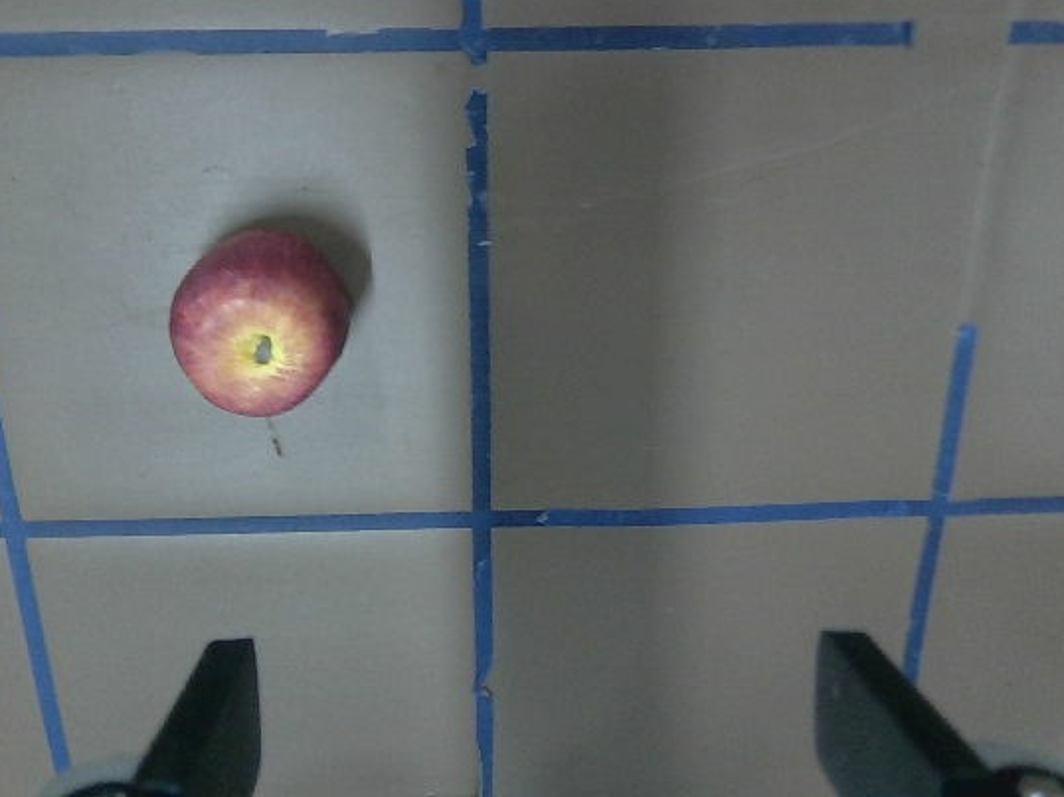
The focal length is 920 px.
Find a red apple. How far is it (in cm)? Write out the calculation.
Location: (260, 313)
Edge pixels: (196, 385), (323, 258)
Apparent size = sqrt((323 - 196)^2 + (385 - 258)^2) = 180 px
Real size ≈ 7.5 cm
Distance from the camera = focal length * real size / apparent size = 920 * 7.5 / 180 = 38.3 cm
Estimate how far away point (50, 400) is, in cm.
44.6
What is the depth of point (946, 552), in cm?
48.9
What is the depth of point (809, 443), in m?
0.46
